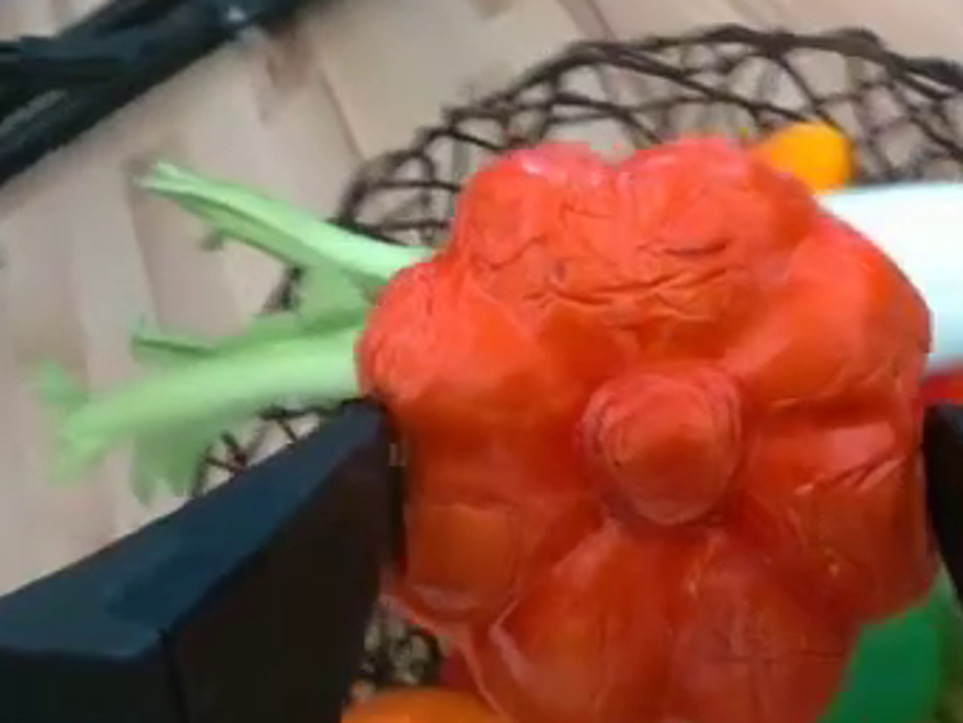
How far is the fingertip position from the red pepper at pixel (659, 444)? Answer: 16 millimeters
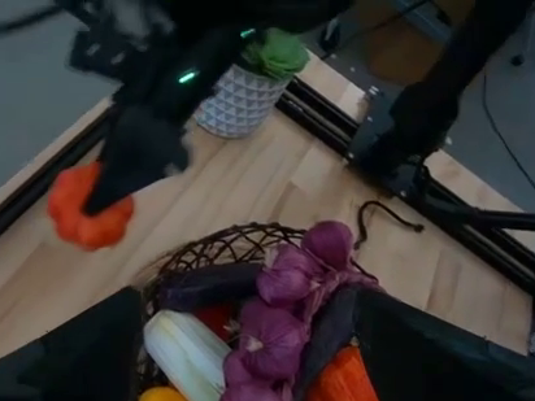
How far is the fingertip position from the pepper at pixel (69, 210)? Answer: 279 millimeters
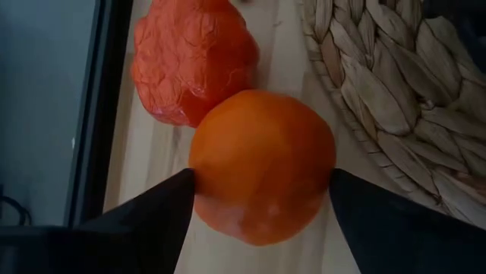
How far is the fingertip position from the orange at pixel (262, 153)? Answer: 22 millimeters
